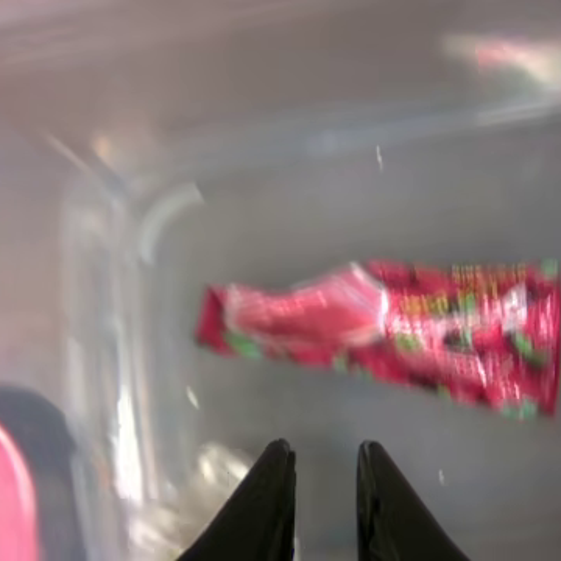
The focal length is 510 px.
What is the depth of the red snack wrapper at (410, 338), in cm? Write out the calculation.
True size ~ 13.8 cm
Opposite edges: (197, 337), (560, 340)
Apparent size = sqrt((560 - 197)**2 + (340 - 337)**2) = 363 px
Depth = focal length * true size / apparent size = 510 * 13.8 / 363 = 19.4 cm
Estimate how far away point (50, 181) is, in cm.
21.9
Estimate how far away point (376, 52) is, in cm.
21.6
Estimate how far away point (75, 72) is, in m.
0.228
